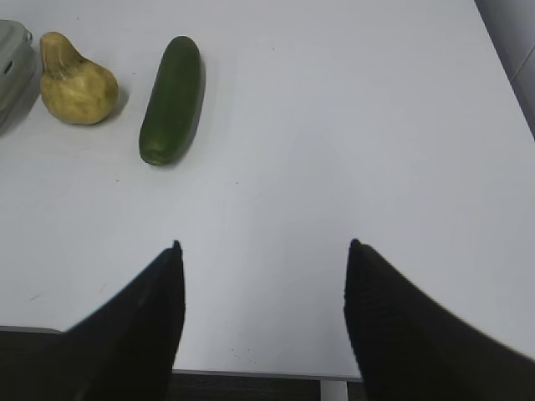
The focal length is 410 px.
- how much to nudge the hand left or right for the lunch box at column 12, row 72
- Maybe 24.4 cm left.
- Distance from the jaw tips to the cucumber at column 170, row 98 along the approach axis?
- The cucumber at column 170, row 98: 30.4 cm.
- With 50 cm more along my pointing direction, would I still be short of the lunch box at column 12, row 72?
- no
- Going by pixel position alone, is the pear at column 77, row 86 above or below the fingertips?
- In the picture, the pear at column 77, row 86 is above the fingertips.
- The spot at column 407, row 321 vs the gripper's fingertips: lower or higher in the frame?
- In the frame, the spot at column 407, row 321 appears lower than the gripper's fingertips.
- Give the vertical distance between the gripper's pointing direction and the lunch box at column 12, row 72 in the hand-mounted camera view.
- Target offset 0.6 cm up.
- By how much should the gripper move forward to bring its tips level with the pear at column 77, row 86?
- 29.8 cm.
